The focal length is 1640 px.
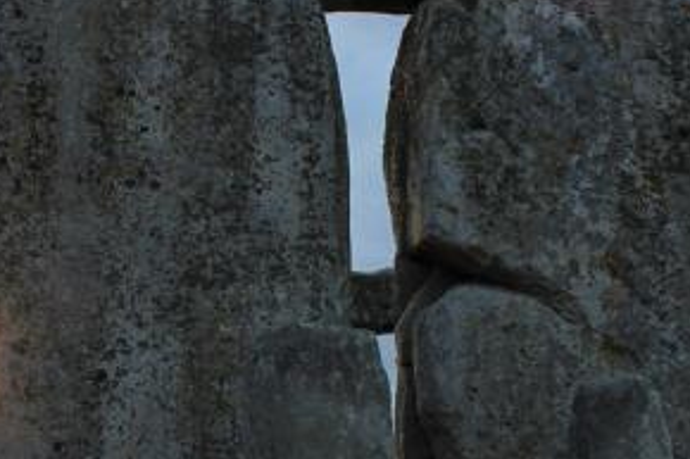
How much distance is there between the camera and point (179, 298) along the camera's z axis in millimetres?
6945

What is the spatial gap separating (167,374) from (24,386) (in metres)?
0.60

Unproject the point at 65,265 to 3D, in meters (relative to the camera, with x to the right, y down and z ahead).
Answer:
(-1.19, 0.15, 6.92)

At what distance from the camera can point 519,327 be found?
7.80 meters

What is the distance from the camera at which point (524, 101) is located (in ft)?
26.5

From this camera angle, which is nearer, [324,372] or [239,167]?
[324,372]

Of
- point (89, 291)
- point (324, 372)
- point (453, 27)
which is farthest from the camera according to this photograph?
point (453, 27)

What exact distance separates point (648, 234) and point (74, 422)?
298cm

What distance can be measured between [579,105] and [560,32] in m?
0.38

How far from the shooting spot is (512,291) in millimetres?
7933

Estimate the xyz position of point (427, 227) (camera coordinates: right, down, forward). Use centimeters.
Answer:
(39, -1, 797)

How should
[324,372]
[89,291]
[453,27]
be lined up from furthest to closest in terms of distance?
[453,27], [89,291], [324,372]

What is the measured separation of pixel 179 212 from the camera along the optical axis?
277 inches

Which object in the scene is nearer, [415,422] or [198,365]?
[198,365]

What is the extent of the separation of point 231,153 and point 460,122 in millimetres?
1380

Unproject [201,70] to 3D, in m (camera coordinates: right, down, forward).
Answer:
(-0.63, -0.70, 7.20)

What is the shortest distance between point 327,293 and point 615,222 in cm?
164

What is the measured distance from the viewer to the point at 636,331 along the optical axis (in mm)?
7967

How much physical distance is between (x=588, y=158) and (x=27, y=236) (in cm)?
279

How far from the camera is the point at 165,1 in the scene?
726 cm

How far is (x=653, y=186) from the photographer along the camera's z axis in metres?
8.11

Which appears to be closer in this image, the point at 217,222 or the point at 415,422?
the point at 217,222

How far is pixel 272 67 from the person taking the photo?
7294 mm
